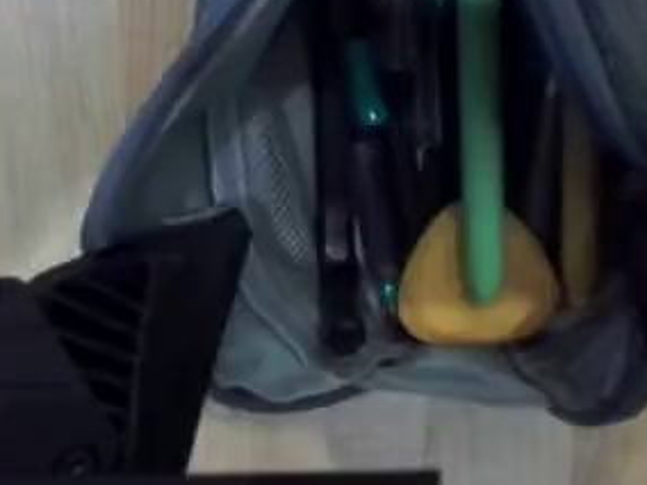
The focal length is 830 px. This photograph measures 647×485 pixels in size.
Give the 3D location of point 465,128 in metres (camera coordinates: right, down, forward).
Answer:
(0.036, -0.029, 0.206)

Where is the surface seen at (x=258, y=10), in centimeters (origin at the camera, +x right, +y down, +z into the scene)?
(-1.4, -5.1, 18.3)

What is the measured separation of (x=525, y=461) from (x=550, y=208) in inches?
3.56

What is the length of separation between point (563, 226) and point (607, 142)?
3.3 centimetres

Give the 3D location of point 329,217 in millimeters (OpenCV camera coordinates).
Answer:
(2, -7, 221)

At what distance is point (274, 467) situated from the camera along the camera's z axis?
0.278 metres

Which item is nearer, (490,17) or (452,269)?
(490,17)

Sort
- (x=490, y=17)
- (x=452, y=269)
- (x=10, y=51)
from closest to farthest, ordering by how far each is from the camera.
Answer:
(x=490, y=17), (x=452, y=269), (x=10, y=51)

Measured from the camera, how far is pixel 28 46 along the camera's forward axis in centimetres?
24.9

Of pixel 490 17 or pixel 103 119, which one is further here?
pixel 103 119

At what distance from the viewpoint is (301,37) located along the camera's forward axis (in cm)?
21.2

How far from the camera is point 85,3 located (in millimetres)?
242

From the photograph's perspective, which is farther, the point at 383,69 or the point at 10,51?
the point at 10,51

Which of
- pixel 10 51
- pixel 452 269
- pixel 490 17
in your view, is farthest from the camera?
pixel 10 51

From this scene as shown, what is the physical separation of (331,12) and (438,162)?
0.156 ft

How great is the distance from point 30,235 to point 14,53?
0.181ft

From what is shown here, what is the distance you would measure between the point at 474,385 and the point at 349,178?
0.068 m

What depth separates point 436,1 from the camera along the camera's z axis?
20.1 centimetres

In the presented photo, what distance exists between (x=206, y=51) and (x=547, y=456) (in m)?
0.163

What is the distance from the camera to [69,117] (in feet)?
0.831

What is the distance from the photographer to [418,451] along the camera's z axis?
0.266m

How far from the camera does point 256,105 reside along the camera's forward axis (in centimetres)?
20.7

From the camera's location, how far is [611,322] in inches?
8.24
